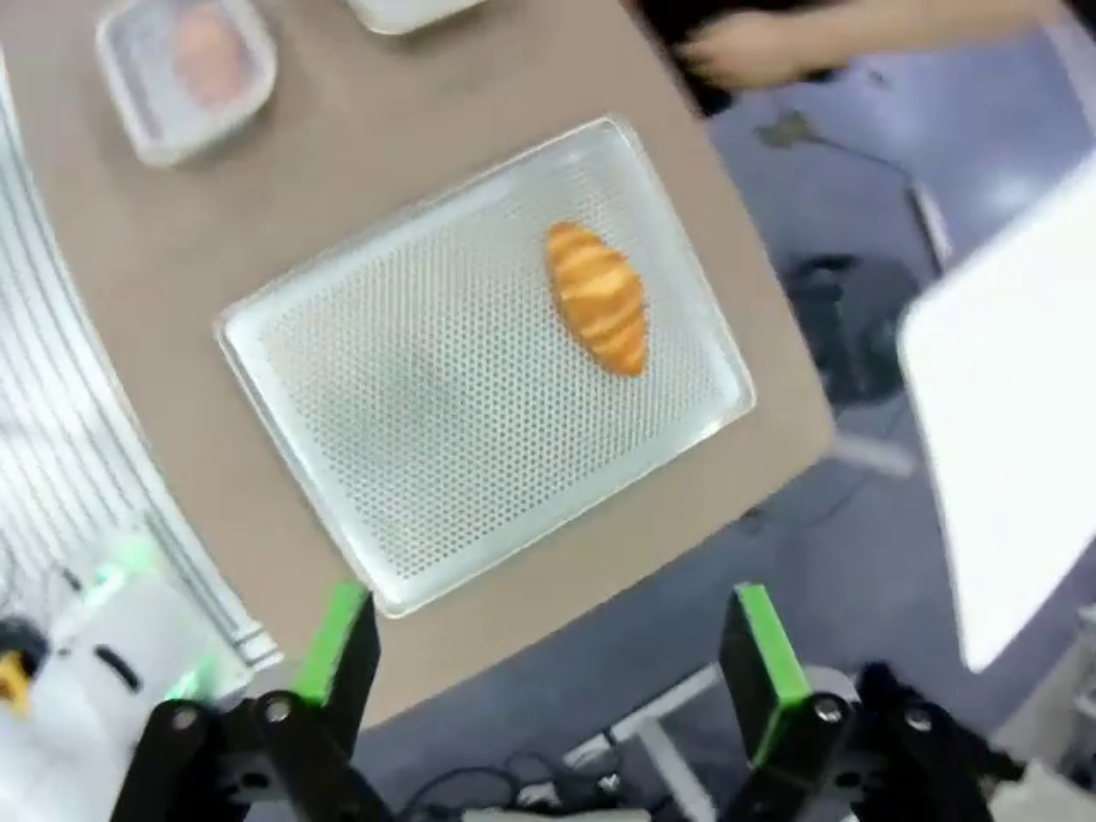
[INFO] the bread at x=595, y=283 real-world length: 0.121 metres
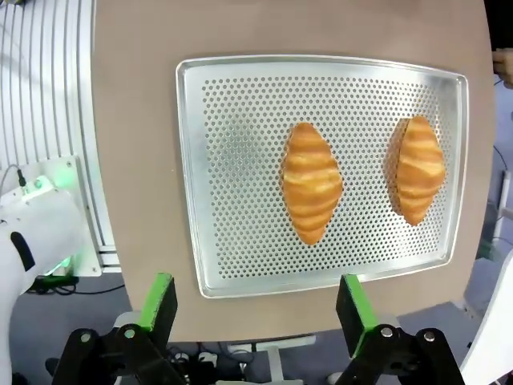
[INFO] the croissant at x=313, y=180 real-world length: 0.143 metres
